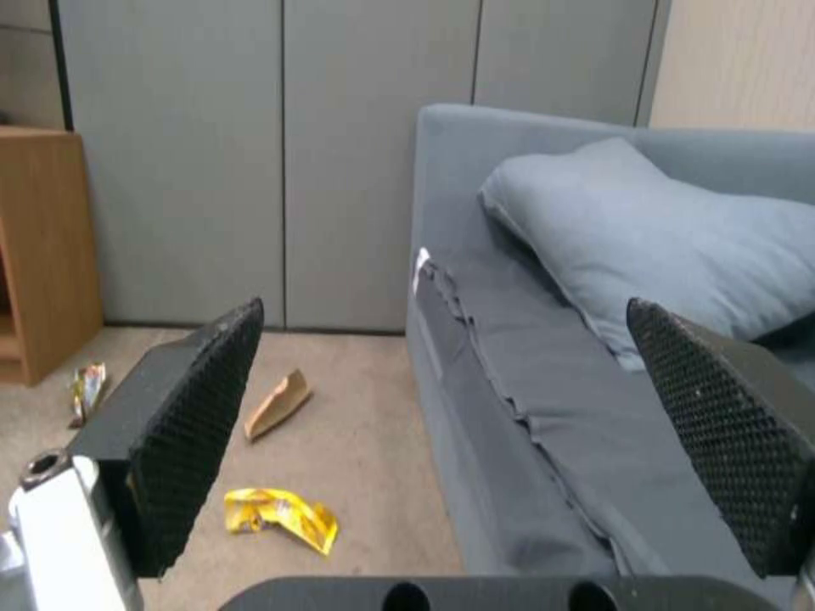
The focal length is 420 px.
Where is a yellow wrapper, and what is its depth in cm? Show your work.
Pixel: (253, 510)
Edges: (224, 502), (337, 531)
Size in pixels = sqrt((337 - 224)^2 + (531 - 502)^2) = 117 px
True size ≈ 19.4 cm
Distance from the camera = focal length * true size / size in pixels = 420 * 19.4 / 117 = 69.6 cm
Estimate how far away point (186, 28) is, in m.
1.09
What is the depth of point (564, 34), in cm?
121.8
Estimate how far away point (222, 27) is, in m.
1.10
